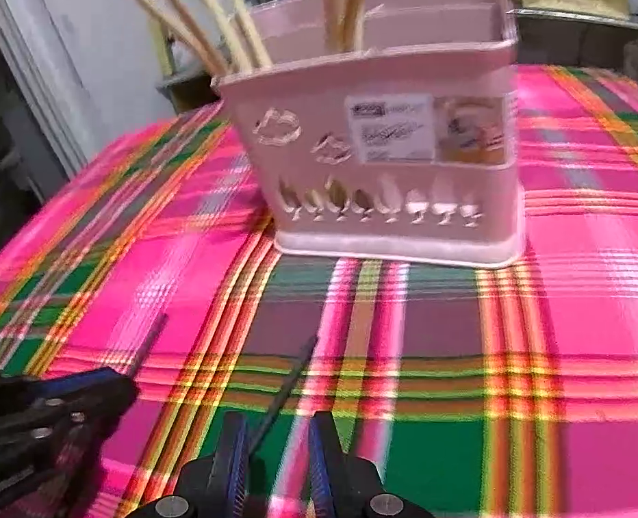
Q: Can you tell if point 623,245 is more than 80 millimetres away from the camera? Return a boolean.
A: true
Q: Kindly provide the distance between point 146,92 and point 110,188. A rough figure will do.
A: Close to 916 millimetres.
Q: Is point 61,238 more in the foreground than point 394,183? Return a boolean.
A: false
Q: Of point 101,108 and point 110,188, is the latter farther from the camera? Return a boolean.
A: false
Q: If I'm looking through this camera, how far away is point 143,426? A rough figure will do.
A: I'd estimate 173 millimetres.
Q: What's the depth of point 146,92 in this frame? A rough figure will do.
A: Roughly 1188 millimetres from the viewpoint.
